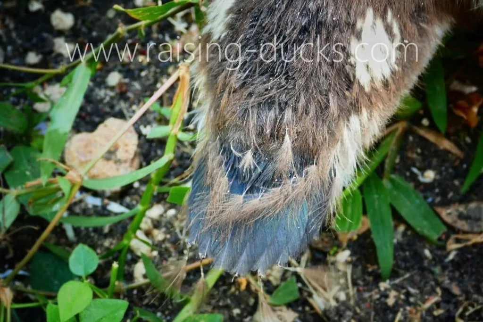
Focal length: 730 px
**How far is the beige rock located at 111,159 located from the green leaf located at 63,118 (metres)? Tell me briefly.**
0.047 metres

**If you measured from the camera, would the dead leaf located at 438,140 or the plant stem located at 132,121 be closer? Tell me briefly.**
The plant stem.

**the green leaf located at 63,118 further than 0.8 metres from cam**
no

